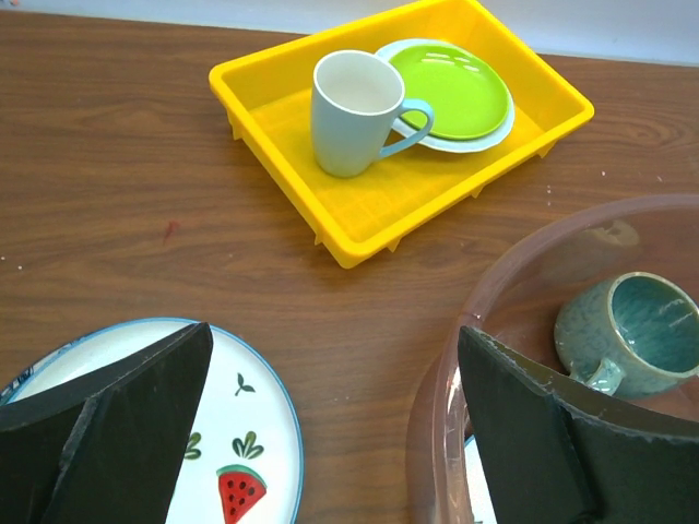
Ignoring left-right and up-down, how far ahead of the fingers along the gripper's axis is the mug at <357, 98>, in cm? about 31.3cm
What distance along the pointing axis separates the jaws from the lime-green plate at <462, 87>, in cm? about 41.1cm
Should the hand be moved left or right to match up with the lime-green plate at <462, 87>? right
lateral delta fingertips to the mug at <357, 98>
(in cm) 1.1cm to the right
